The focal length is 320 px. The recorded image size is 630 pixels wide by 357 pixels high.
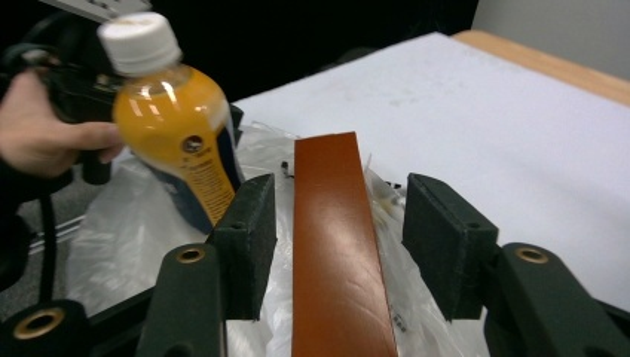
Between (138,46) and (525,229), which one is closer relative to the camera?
(138,46)

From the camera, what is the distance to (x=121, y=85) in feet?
0.792

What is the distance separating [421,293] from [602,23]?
1411mm

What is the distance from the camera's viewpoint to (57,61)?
0.697 feet

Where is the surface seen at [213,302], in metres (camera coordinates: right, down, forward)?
(-0.017, 0.021, 0.055)

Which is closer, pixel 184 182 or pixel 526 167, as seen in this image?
pixel 184 182

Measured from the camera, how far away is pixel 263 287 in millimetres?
83

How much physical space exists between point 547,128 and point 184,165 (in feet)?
1.109

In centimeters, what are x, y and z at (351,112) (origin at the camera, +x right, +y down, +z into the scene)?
(4.3, -7.6, 37.2)

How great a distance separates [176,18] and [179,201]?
1.012 m

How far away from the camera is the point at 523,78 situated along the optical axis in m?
0.389

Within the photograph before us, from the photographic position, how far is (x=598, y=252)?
22.3cm

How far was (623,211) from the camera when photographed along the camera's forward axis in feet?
0.797

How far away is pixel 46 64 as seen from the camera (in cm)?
21.2

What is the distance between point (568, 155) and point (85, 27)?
40.0 cm

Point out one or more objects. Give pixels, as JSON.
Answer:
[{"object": "brown box", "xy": [335, 246]}]

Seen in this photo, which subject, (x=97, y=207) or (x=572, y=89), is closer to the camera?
(x=97, y=207)

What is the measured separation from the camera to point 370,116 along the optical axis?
0.362 m
